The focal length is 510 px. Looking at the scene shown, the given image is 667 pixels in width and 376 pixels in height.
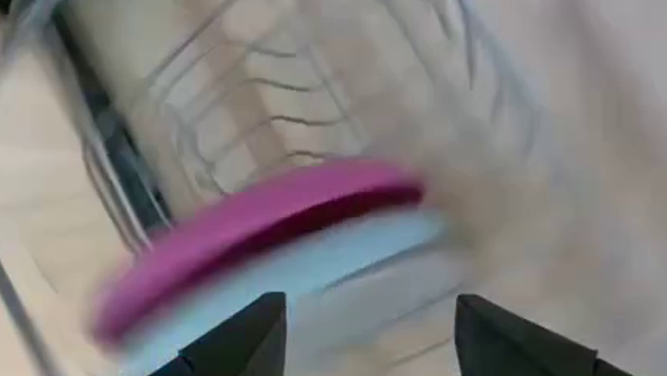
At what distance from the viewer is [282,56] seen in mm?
382

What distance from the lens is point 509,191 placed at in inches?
12.78

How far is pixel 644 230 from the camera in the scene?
11.68 inches

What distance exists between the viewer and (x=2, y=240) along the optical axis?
1.764ft

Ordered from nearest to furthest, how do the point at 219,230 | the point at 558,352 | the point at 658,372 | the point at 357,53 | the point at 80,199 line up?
the point at 558,352
the point at 219,230
the point at 658,372
the point at 357,53
the point at 80,199

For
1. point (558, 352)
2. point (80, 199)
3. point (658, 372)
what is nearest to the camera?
point (558, 352)

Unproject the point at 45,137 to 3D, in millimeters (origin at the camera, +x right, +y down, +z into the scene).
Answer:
(-280, -49, 496)

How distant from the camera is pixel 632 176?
0.976 feet

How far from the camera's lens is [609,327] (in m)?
0.306

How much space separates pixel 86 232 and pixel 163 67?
0.178m

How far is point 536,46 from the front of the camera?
1.031 feet

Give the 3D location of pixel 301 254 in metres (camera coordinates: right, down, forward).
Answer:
(-0.013, 0.026, 0.201)

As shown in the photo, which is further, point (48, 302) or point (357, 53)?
point (48, 302)

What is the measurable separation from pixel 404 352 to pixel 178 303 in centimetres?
20.6

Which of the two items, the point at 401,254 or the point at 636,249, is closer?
the point at 401,254

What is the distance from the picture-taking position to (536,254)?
32.0cm

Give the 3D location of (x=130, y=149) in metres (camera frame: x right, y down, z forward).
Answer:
(-0.173, -0.032, 0.437)

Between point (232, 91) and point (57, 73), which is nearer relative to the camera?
point (232, 91)

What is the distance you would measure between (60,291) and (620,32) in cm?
51.8

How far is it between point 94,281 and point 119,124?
0.155m

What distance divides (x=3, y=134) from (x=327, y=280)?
47.8 centimetres

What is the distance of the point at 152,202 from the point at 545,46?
317 mm

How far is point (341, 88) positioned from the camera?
0.366 metres
